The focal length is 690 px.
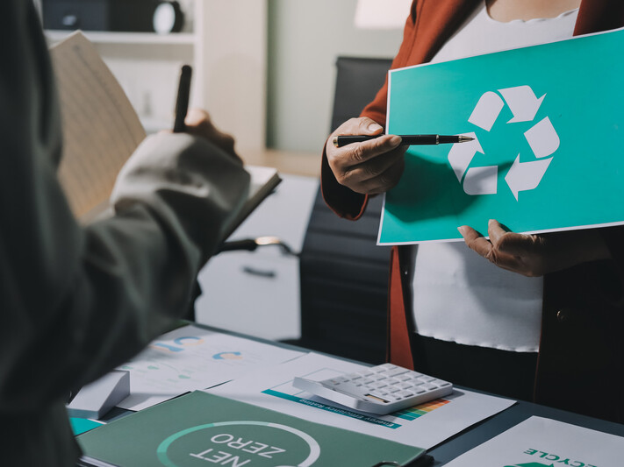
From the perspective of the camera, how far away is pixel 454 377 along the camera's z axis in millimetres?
1214

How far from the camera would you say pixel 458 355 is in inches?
47.0

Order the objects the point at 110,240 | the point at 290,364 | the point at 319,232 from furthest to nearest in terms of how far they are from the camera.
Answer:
the point at 319,232
the point at 290,364
the point at 110,240

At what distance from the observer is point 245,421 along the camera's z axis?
2.83ft

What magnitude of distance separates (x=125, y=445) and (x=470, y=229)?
573mm

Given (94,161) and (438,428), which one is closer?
(94,161)

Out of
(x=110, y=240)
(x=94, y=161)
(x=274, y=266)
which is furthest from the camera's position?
(x=274, y=266)

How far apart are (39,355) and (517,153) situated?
816 mm

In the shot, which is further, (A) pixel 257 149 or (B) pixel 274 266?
(A) pixel 257 149

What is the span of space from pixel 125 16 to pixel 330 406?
2743 mm

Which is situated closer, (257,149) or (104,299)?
(104,299)

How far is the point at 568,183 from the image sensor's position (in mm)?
991

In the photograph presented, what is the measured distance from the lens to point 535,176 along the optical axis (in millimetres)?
1013

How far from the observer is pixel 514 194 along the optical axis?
1026 mm

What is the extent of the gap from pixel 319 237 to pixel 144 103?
1.84 meters

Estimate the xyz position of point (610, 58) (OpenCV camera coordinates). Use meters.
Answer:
(0.42, -0.25, 0.98)

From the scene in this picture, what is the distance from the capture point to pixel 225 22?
3.06 m

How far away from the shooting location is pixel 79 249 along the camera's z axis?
1.27ft

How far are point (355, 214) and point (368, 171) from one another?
24 centimetres

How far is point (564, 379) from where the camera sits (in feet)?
3.63

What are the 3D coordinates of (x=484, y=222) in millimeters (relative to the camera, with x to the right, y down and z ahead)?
(260, -16, 1042)

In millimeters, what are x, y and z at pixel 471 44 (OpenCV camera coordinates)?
(276, -328, 1192)

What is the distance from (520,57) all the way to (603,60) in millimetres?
119
